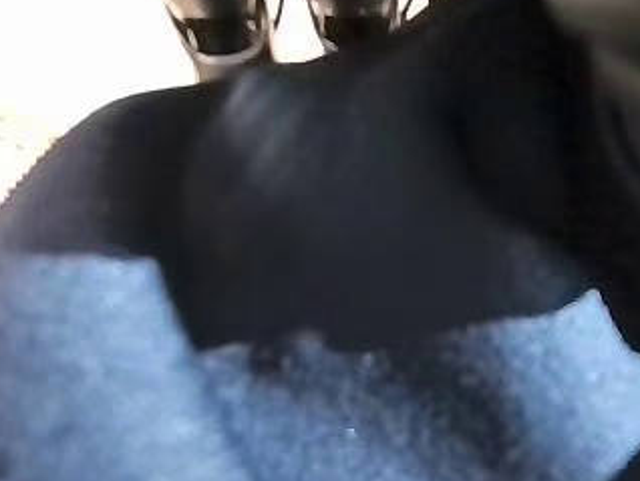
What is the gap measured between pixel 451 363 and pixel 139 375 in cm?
3.1

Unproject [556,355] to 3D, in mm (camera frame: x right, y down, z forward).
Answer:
(24, 12, 61)

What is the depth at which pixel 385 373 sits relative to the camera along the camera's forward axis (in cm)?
6.3

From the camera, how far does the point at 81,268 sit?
68mm

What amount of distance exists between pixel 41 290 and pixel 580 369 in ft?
0.18

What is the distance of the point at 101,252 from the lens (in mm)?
69

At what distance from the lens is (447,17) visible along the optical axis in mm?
73

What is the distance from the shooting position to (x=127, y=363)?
0.06 meters

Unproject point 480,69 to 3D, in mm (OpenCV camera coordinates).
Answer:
(18, -19, 72)

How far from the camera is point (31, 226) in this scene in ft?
0.24

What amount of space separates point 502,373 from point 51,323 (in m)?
0.04

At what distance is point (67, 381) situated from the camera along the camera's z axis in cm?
6.2

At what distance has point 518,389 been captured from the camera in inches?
2.32

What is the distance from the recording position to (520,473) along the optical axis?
56 millimetres

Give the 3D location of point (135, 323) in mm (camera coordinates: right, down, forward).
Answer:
(-19, 9, 66)
